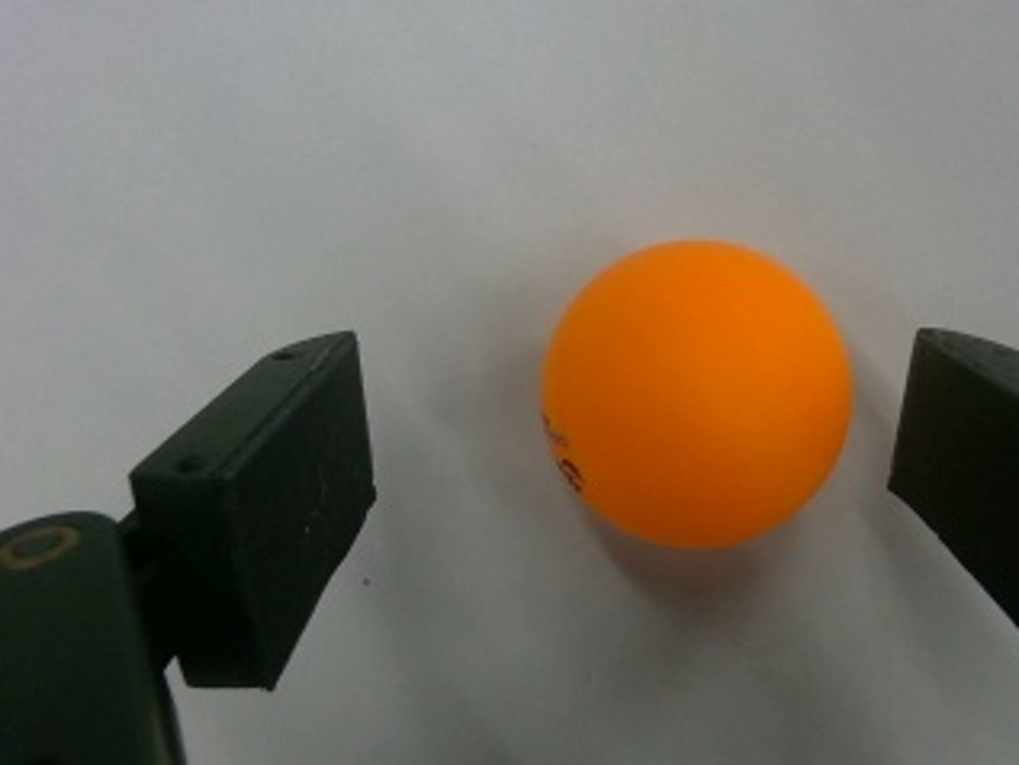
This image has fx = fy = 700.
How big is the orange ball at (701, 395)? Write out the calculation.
True size ≈ 3.9 cm
Endpoints: (541, 395), (853, 395)
Size in pixels = 853 − 541 = 312 px
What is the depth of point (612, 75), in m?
0.117
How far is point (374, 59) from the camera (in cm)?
11.9
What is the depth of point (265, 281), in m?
0.119
